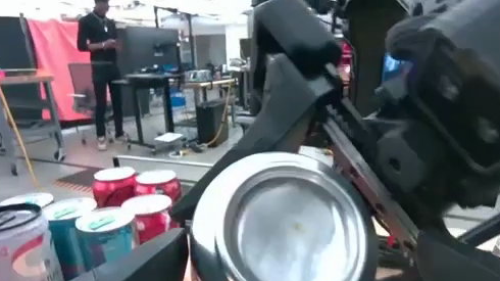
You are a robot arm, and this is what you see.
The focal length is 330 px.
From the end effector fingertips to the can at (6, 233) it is 0.264m.
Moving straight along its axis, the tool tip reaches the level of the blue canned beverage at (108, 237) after 0.167m.
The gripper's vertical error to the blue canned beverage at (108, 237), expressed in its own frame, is 0.091m down.
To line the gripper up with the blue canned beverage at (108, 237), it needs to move 0.160m left.
